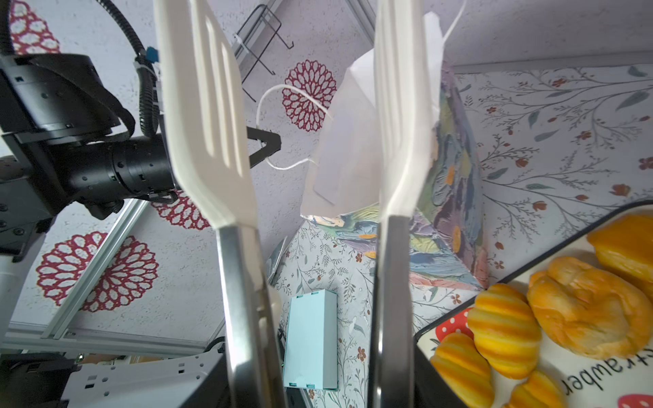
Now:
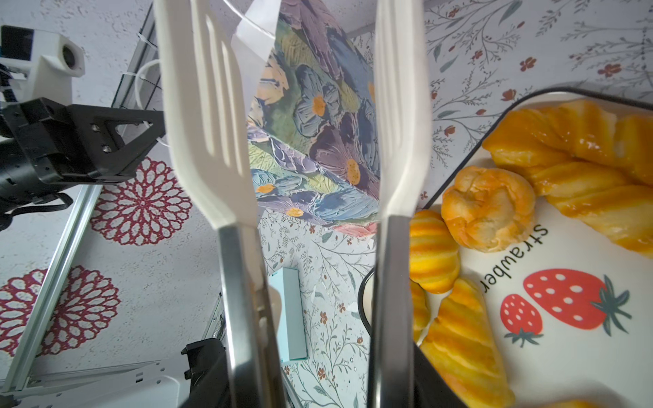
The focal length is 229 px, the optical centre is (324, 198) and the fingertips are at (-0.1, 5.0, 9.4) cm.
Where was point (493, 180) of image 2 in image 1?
[602, 283]
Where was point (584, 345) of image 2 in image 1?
out of view
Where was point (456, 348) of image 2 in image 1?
out of view
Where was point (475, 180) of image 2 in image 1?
[578, 275]
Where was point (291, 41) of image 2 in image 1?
[445, 111]
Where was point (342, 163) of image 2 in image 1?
[451, 230]
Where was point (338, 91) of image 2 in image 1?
[461, 158]
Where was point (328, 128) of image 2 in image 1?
[451, 197]
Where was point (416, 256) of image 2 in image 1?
[495, 335]
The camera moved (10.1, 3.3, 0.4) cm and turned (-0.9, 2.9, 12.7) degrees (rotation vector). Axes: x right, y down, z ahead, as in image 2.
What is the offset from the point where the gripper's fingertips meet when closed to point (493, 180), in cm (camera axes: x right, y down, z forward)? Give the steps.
Same point in image 1: (602, 283)
Lens distortion: small
With the camera's turn undone = (602, 283) rotated by (0.9, -2.9, -12.7) degrees = (585, 216)
Disparity in x = 585 - 493 = 92 px
Pixels from centre = 585 - 324 = 261 px
Depth = (focal length * move right - pixels from centre * move ahead) / disparity = (229 * 10.1 - 261 * 0.4) / 92 = (2312.9 - 104.4) / 92 = 2208.5 / 92 = 24.0 cm
Right of the camera = (x - centre x) * depth / focal length = (493 - 324) * 24.0 / 229 = 17.7 cm
Down from the camera = (y - centre y) * depth / focal length = (180 - 198) * 24.0 / 229 = -1.9 cm
Offset = (right, down, depth) - fingertips = (17.7, -1.9, 24.0) - (-0.1, 5.0, 9.4) = (17.8, -6.9, 14.6) cm
Would the fingertips close on that exact spot? no
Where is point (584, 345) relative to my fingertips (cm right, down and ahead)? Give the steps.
Same point in image 1: out of view, so can't triangulate
Estimated depth ~ 19.4 cm
Right of the camera ~ 22.2 cm
Down from the camera ~ 11.8 cm
Offset = (right, down, depth) - fingertips = (22.2, 11.8, 19.4) - (-0.1, 5.0, 9.4) = (22.3, 6.8, 10.0) cm
Would the fingertips close on that exact spot? no
